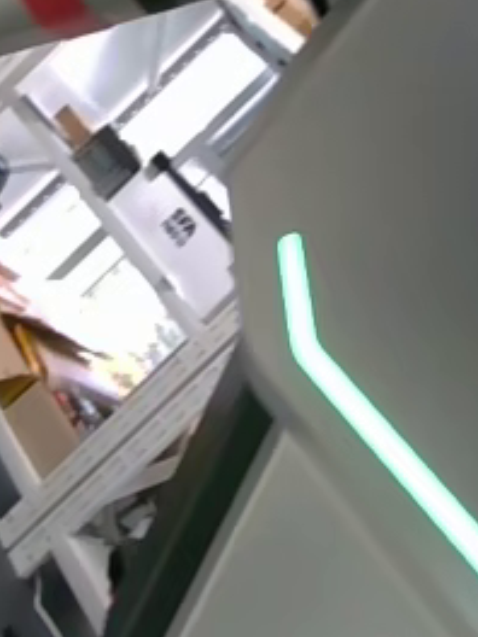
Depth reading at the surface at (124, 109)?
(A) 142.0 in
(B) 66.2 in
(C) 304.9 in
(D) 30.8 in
A
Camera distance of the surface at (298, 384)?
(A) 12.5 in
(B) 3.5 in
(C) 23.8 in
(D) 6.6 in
D
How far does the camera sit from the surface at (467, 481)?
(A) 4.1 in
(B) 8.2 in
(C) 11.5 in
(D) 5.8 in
D
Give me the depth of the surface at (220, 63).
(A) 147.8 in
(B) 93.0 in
A
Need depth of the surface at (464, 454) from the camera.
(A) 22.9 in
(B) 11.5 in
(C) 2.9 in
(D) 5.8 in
D
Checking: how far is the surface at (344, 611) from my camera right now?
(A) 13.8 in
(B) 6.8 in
B
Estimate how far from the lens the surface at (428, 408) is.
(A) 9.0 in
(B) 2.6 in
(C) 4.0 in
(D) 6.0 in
D
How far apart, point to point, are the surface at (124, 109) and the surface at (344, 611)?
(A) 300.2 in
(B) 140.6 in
B
